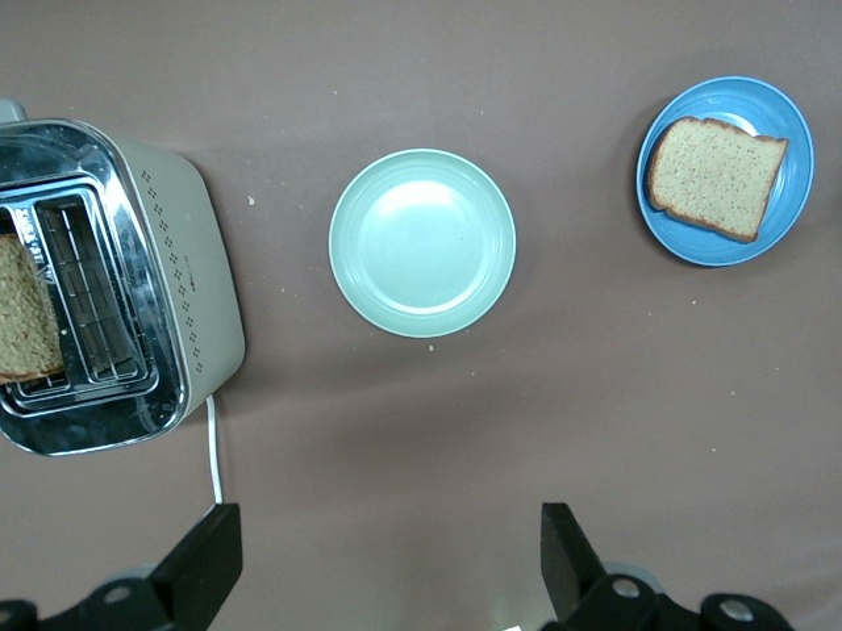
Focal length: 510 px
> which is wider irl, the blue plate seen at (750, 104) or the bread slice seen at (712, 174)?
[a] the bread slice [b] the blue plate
b
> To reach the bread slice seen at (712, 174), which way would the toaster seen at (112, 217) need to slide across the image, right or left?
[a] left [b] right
b
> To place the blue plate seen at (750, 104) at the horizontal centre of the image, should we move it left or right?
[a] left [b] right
a
